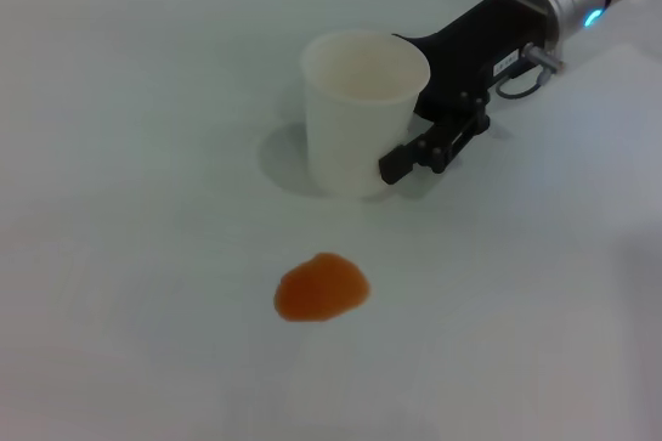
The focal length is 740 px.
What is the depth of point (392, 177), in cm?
43.7
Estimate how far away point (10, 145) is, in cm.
47.5
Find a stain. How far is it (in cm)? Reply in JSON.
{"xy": [326, 287], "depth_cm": 40.0}
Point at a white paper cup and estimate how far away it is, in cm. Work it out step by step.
Location: (367, 77)
Edges: (363, 31), (374, 193)
Size in the image = √((374 − 363)² + (193 − 31)²) = 162 px
Actual size ≈ 9.9 cm
Distance = focal length × actual size / size in the image = 740 × 9.9 / 162 = 45.2 cm
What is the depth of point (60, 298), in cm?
38.7
